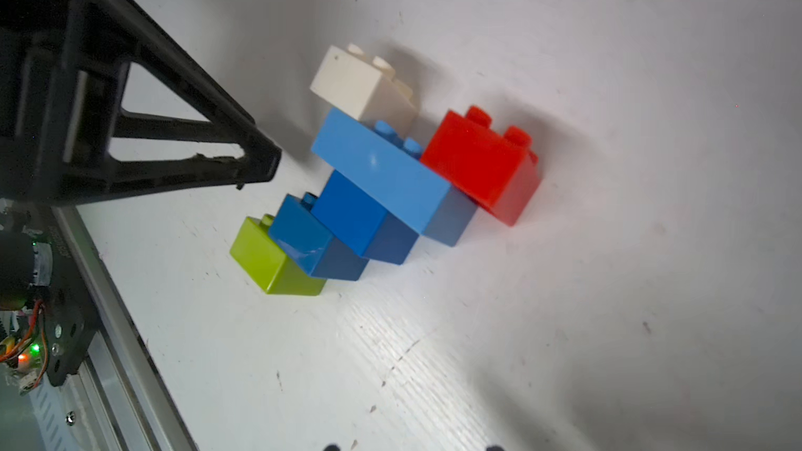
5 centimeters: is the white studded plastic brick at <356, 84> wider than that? Nope.
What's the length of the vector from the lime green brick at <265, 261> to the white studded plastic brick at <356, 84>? 7.8 centimeters.
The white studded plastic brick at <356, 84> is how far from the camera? 13.5 centimeters.
